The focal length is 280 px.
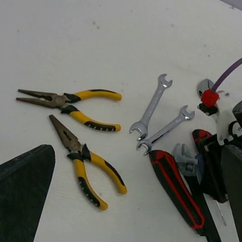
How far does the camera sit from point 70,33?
50.7 cm

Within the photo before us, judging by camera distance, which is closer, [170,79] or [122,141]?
[122,141]

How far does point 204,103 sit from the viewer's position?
1.301 ft

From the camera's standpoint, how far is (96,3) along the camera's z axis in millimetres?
555

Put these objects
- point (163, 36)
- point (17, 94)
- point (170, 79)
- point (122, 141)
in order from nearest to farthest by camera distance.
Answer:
point (17, 94) → point (122, 141) → point (170, 79) → point (163, 36)

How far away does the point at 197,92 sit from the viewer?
1.848ft

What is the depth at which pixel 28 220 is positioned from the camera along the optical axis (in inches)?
4.84

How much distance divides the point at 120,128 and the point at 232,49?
0.38 m

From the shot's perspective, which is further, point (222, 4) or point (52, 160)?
point (222, 4)

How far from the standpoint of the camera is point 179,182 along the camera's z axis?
0.45 m

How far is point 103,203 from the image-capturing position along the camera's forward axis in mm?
404

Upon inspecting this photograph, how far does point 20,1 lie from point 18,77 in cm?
14.9

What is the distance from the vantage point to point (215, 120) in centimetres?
55.1

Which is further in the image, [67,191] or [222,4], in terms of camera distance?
[222,4]

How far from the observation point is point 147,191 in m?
0.45

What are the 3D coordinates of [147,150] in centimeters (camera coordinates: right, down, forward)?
(4.5, 4.9, 47.0)

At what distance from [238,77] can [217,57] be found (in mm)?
68

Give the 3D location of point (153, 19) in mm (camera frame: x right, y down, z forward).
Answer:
(70, -219, 597)

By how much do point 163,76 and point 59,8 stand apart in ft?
0.75

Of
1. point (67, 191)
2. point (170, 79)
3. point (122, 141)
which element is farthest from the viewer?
point (170, 79)

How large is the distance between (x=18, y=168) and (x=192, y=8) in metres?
0.65

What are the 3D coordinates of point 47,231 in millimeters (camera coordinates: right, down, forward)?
(-96, 146, 377)

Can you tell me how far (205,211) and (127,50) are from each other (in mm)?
326
